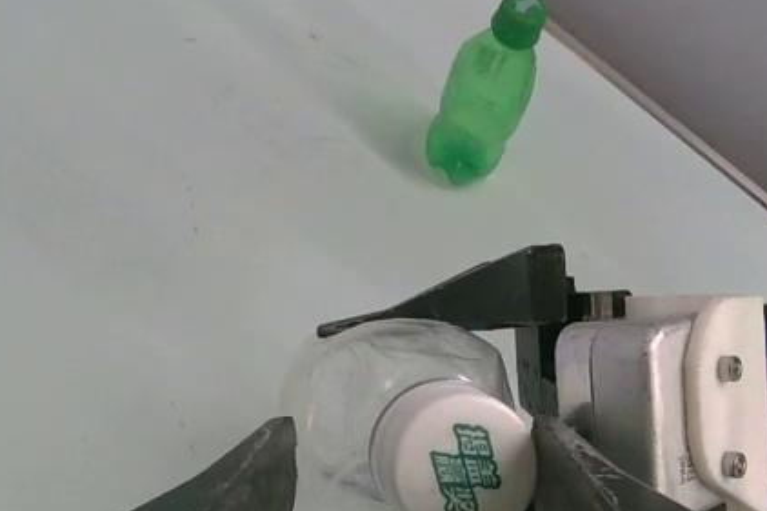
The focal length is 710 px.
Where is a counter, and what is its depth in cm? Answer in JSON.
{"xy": [106, 180], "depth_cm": 50.3}
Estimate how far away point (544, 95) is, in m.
0.62
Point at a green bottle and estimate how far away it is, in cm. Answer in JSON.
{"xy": [482, 95], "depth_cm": 48.2}
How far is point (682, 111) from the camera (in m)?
0.69
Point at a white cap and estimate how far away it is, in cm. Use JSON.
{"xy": [455, 477], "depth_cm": 13.6}
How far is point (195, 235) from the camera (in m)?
0.50
